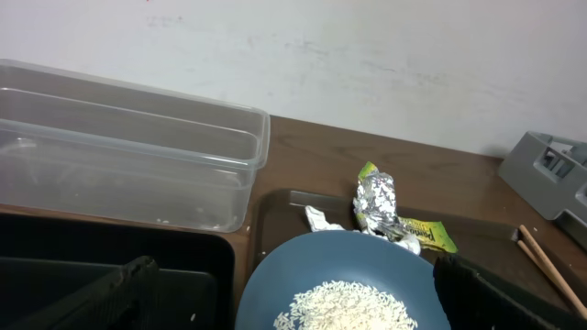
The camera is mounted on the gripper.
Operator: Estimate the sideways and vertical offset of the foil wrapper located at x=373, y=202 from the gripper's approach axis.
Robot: Right: 95mm, down: 129mm.
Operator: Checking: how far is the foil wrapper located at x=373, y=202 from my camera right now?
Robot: About 365mm.
